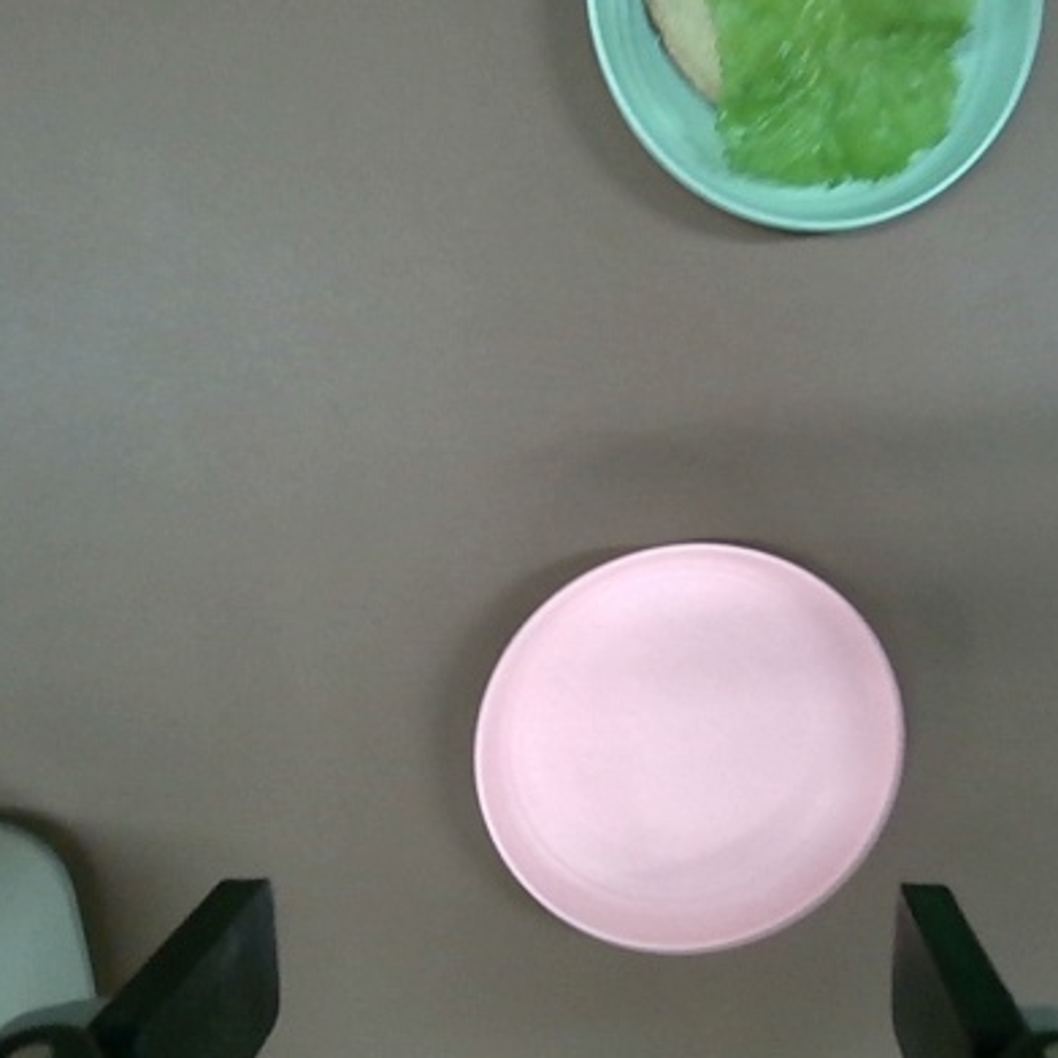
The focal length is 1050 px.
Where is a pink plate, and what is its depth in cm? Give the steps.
Pixel: (691, 729)
Edges: (477, 748), (902, 748)
Apparent size = 902 - 477 = 425 px
Physical size: about 19.9 cm
Depth = focal length * physical size / apparent size = 1050 * 19.9 / 425 = 49.2 cm
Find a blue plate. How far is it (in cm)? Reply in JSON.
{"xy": [656, 98], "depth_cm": 44.9}
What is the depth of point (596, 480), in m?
0.485
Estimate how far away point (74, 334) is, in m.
0.444
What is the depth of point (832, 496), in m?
0.501
